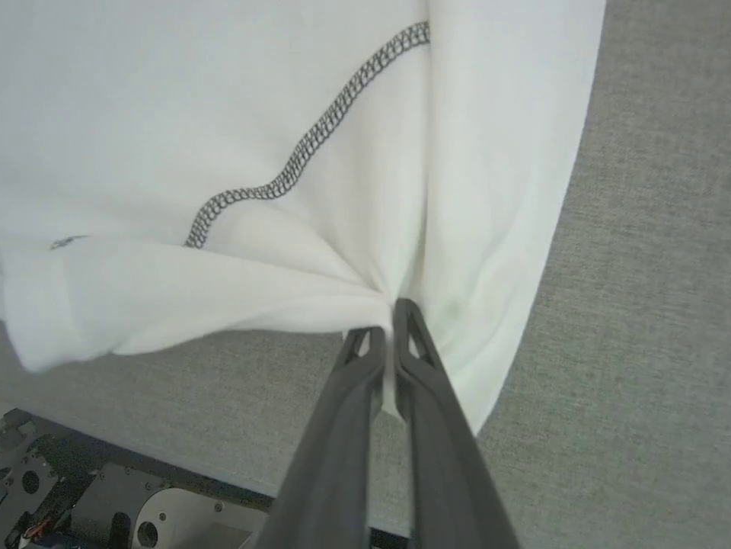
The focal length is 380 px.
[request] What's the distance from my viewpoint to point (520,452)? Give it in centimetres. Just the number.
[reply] 12.4
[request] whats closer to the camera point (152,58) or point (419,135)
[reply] point (419,135)
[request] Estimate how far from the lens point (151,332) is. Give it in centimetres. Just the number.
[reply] 12.3
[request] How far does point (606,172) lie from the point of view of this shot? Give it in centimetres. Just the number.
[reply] 12.3
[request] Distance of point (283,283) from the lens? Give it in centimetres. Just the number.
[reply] 11.2
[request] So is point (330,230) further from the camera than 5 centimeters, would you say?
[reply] yep
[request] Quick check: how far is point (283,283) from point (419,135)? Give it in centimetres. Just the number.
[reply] 6.2
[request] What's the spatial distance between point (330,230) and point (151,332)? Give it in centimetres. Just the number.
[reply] 6.7
